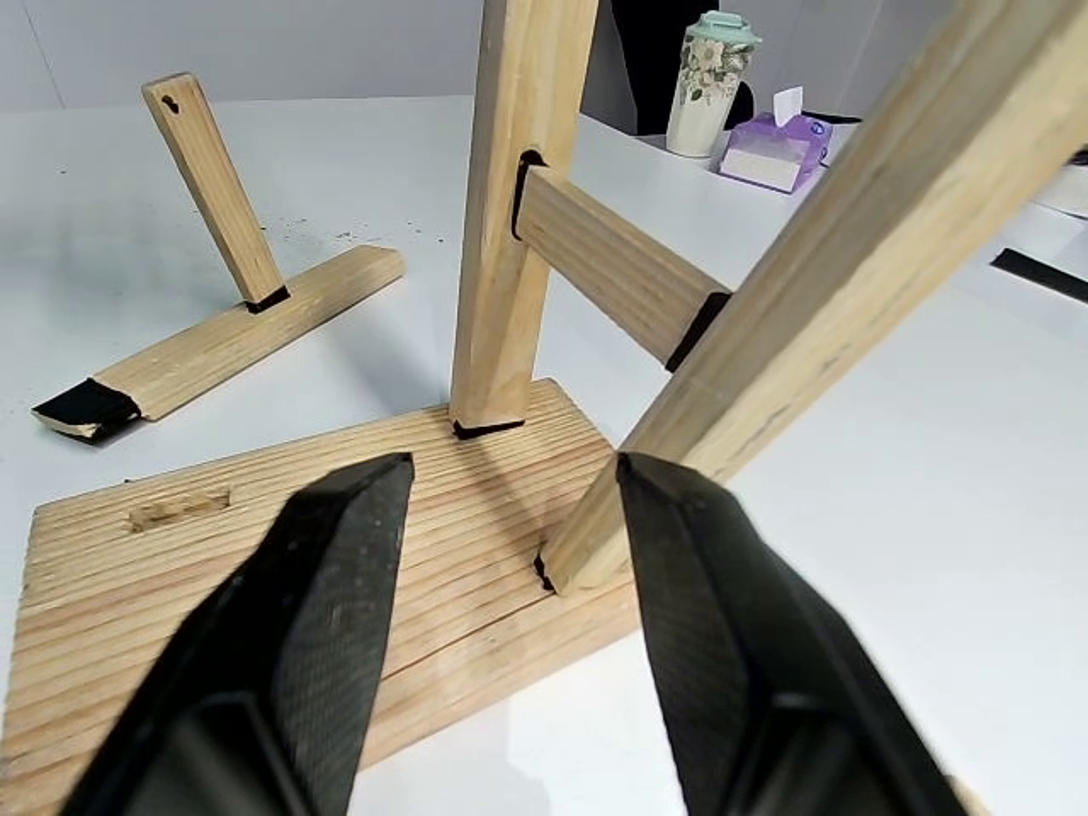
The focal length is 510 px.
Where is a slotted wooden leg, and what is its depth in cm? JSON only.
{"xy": [983, 118], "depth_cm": 7.2}
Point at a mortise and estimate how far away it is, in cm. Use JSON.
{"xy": [194, 505], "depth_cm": 20.1}
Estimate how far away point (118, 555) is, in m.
0.18
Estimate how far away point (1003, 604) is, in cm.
22.5
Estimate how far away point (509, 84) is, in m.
0.17
